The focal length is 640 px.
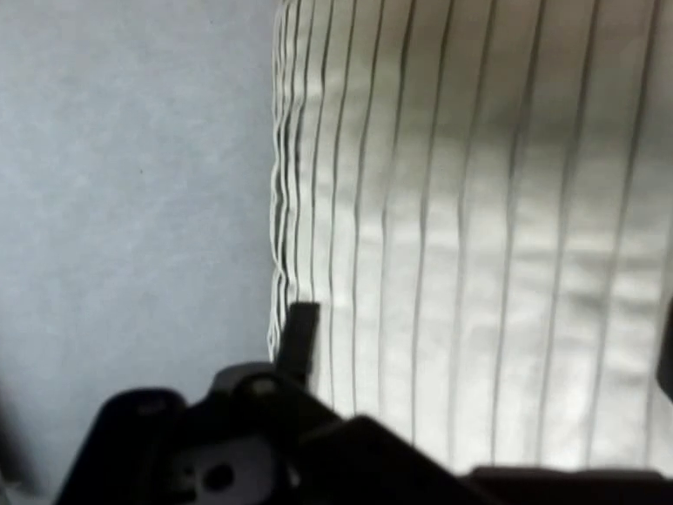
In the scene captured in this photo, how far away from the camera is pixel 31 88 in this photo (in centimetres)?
44.8

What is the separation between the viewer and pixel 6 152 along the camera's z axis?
0.467 metres

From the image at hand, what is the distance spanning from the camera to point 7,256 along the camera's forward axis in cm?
48.0

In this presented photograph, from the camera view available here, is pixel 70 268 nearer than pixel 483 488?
No

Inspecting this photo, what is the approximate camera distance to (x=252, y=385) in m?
0.115

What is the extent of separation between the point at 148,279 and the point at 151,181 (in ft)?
0.213

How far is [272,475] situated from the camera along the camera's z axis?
0.384 feet

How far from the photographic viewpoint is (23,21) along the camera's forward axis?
446 millimetres

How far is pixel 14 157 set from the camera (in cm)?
46.4

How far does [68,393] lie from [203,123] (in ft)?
0.772

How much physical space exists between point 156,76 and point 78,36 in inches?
2.74

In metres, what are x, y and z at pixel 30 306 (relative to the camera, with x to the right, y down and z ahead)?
(-0.225, 0.040, 0.478)

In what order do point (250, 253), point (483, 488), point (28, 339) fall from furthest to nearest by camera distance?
point (28, 339) → point (250, 253) → point (483, 488)

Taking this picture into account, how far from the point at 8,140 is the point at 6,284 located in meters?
0.106

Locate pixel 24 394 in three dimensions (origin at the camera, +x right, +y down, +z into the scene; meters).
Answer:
(-0.240, 0.110, 0.499)

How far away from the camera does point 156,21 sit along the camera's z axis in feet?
1.300

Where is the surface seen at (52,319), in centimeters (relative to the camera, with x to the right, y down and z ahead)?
(-20.5, 4.9, 47.0)

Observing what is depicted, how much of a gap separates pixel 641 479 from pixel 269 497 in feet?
0.209

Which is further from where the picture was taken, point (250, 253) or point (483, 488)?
point (250, 253)

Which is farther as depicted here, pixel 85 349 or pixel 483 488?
pixel 85 349

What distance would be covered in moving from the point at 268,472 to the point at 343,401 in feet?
0.459

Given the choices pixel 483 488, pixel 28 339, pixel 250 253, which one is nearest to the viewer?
pixel 483 488

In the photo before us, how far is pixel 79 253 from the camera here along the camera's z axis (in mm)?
447
